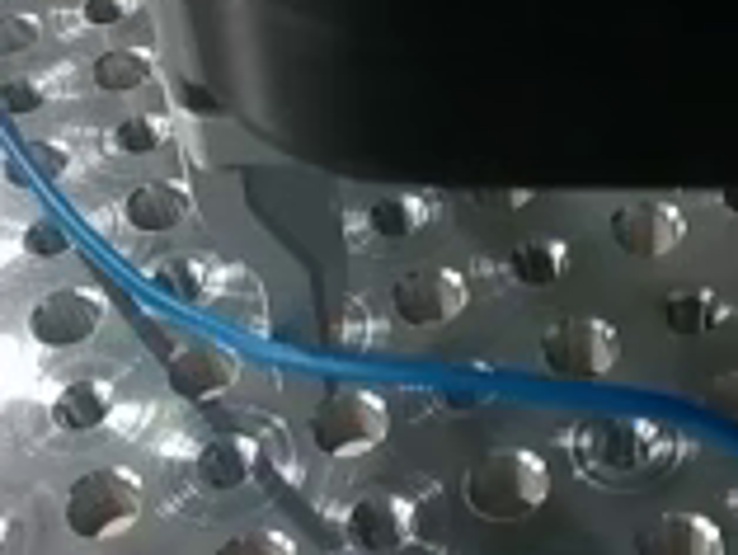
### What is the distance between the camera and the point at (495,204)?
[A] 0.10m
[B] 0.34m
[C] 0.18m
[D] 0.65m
C

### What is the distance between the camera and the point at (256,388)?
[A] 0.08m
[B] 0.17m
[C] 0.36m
B

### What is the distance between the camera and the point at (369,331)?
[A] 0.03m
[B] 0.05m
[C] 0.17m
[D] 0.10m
C

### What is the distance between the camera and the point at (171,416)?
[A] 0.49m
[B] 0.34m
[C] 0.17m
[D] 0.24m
C

